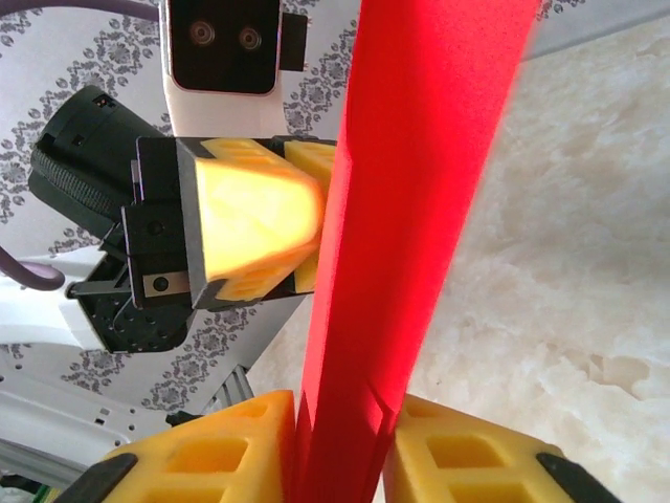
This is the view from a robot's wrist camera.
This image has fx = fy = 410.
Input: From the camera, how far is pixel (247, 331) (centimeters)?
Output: 77.4 cm.
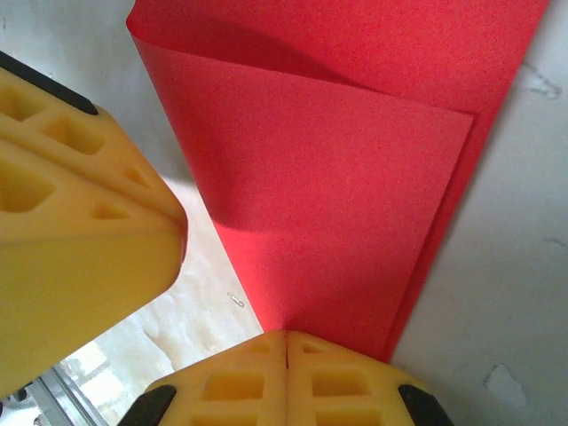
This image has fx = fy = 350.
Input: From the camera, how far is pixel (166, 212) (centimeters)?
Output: 6.8 cm.
